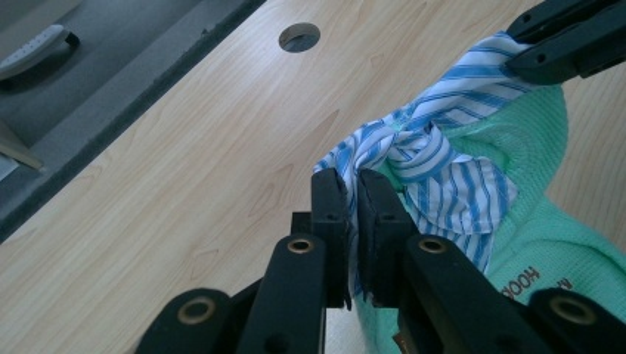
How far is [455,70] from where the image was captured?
4.26 inches

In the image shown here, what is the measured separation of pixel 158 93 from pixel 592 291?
1251 millimetres

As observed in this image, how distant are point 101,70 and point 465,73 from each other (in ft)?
4.920

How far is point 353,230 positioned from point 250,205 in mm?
200

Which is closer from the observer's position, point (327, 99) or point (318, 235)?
point (318, 235)

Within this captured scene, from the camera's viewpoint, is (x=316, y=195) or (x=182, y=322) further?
(x=316, y=195)

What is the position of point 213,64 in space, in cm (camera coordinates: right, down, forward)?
(-11.6, -13.2, 37.2)

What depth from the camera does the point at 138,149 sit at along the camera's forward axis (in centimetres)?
33.4

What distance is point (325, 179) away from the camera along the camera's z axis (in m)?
0.097

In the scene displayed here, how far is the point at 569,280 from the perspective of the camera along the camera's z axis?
0.197 meters

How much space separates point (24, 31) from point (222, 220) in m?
1.076

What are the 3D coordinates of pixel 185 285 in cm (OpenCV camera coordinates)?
(-10.5, 8.9, 26.2)

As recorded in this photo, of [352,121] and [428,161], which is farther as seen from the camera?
[352,121]

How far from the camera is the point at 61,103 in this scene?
1.206m

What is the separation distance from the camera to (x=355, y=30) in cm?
35.7

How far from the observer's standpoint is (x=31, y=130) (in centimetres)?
117.2

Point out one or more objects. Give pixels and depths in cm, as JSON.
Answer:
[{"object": "green knit", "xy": [545, 227], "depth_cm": 21.1}, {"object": "striped collar", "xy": [434, 155], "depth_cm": 10.8}]

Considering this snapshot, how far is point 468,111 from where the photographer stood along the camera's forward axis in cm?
12.0
